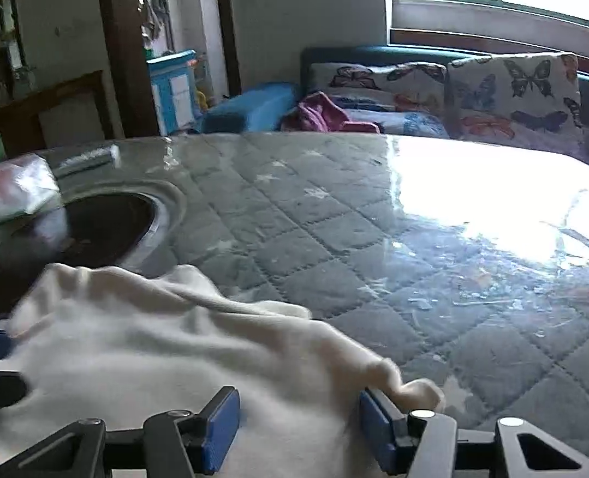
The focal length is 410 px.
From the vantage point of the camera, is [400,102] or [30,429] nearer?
[30,429]

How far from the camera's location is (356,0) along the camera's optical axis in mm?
1718

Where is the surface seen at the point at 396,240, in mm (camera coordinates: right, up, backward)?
(80, 0, -313)

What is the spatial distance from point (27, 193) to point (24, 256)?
4.94 inches

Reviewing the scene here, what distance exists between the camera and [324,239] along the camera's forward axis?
0.322 metres

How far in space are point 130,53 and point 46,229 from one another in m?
2.289

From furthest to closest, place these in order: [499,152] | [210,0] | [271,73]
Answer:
[210,0], [271,73], [499,152]

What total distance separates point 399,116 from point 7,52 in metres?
3.066

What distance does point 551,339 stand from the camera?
0.663ft

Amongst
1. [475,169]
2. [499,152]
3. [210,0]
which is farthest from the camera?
[210,0]

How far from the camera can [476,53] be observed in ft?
5.768

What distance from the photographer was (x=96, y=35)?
2096 millimetres

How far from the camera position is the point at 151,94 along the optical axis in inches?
98.15

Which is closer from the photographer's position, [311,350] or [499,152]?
[311,350]

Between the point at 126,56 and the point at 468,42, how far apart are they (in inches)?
78.69

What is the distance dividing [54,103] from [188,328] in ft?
8.377

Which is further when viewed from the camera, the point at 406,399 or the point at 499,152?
the point at 499,152

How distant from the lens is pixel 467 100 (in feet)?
5.176

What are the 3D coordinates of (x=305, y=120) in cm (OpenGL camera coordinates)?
(4.2, 45.2, -148.7)

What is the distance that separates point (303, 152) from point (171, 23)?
3.996 m

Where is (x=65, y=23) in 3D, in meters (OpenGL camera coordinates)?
(-1.482, 1.483, -2.076)

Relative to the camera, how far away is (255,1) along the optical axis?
182.7cm

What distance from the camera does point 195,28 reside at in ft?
12.538
